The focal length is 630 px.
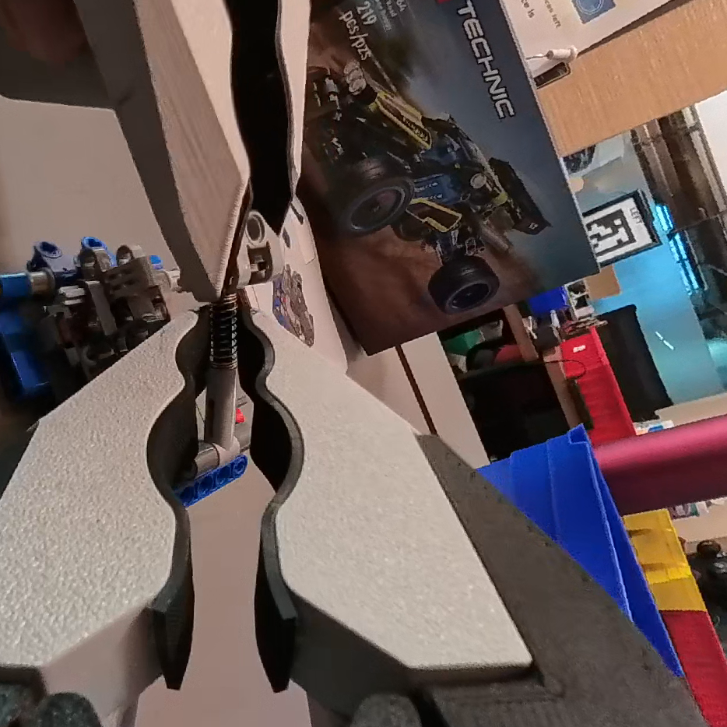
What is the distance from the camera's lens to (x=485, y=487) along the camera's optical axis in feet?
0.30

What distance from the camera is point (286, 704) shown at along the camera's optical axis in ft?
0.71

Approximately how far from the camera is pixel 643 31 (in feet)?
1.51

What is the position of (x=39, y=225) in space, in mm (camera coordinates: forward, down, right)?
(174, -42, -99)

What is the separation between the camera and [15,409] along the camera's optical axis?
144mm

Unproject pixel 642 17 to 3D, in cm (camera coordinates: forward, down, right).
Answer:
(46.0, -22.3, 16.9)

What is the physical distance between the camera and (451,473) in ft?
0.30

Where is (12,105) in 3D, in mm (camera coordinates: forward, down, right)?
(180, -82, -112)

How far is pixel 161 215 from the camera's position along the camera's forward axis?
11.7 cm

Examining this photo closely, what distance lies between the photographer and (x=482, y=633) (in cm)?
7.1

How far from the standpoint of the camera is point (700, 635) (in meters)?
1.87

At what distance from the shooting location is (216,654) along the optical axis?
188 mm

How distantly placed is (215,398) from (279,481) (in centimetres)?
4.0
